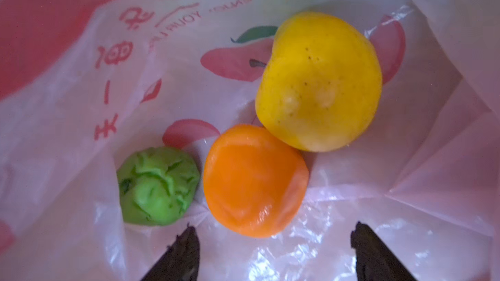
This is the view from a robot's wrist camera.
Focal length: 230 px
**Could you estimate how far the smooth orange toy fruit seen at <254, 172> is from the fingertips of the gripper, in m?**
0.055 metres

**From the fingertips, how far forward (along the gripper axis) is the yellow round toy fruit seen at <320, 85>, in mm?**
43 millimetres

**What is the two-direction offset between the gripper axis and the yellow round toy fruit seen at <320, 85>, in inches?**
0.8 inches to the right; 1.8 inches up

